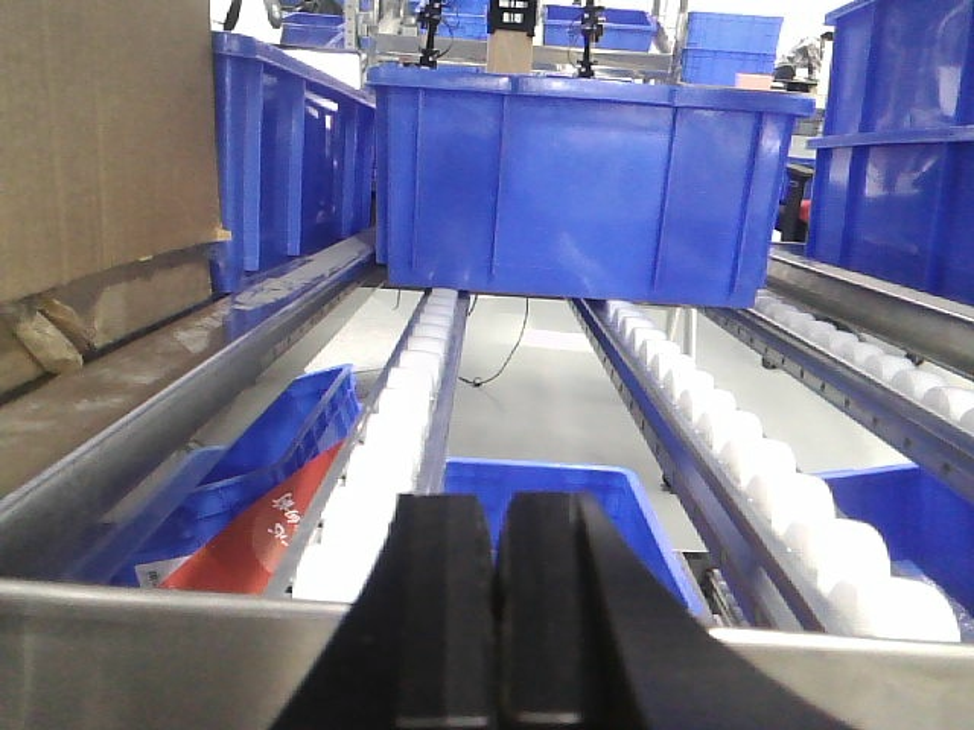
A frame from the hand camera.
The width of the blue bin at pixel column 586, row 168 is 0.19 m.
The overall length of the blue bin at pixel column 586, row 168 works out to 0.34 m.
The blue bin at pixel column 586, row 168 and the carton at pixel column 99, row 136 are 0.38 m apart.
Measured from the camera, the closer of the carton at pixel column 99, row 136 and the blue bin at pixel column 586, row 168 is the carton.
